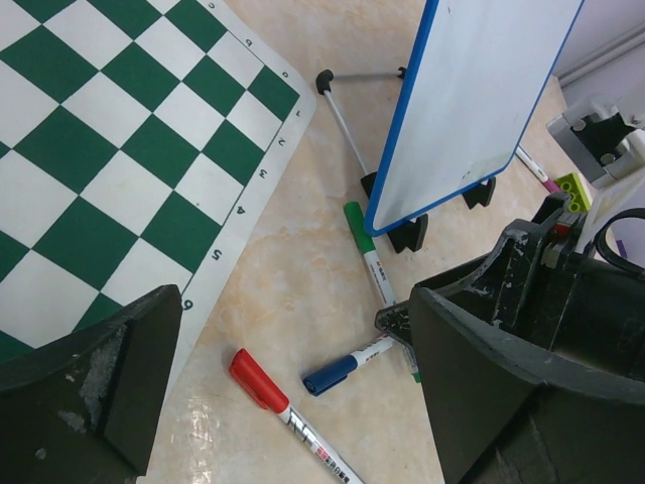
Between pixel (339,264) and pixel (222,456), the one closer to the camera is pixel (222,456).
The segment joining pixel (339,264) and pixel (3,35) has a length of 245 mm.
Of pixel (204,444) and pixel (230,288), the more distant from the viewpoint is pixel (230,288).
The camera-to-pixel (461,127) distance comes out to 354 mm.
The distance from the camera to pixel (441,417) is 115 mm.
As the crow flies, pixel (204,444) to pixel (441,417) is 150 mm.
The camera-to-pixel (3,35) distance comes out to 214 mm.
